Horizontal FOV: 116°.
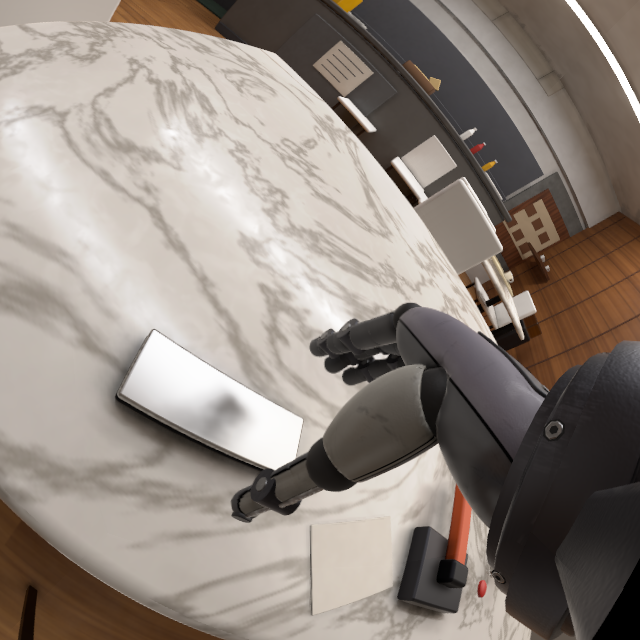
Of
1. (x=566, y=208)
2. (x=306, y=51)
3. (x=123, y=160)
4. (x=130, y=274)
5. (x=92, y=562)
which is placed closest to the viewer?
(x=92, y=562)

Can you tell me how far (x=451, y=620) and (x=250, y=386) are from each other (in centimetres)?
42.7

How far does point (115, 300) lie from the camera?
17.7 cm

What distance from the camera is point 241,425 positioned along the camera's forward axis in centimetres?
19.2

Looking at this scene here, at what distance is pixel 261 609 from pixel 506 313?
134.83 inches

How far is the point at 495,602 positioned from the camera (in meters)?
0.356

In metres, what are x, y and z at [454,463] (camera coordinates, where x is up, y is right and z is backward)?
(-0.032, 0.030, -0.061)

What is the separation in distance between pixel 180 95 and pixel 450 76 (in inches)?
152.34

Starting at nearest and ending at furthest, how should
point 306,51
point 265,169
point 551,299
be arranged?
point 265,169 → point 306,51 → point 551,299

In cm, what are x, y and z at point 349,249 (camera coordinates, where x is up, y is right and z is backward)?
(10.1, 4.2, -44.1)

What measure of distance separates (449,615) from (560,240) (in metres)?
5.759

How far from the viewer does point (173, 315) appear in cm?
20.6

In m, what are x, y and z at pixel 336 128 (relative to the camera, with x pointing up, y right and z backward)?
(0.484, 0.042, -0.695)

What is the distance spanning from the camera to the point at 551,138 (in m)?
3.295

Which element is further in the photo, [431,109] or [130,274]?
[431,109]

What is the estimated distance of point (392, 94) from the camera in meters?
2.459

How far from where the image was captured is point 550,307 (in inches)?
134.22

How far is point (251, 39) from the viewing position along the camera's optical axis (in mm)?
2461

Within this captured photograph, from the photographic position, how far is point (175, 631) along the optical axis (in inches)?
20.32

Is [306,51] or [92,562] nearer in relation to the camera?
[92,562]

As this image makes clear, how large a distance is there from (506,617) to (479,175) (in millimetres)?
3270

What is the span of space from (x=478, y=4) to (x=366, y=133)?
3.233m

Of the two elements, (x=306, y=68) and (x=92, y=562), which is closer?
(x=92, y=562)
